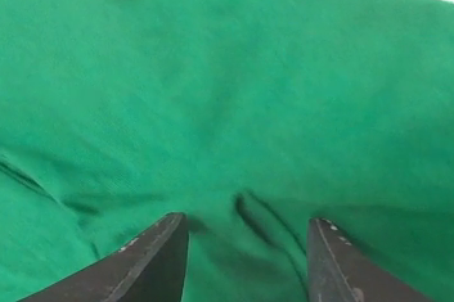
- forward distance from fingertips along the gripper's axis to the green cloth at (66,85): 6 cm
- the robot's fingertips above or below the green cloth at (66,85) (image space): below
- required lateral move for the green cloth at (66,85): left
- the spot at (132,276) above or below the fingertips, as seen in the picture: below
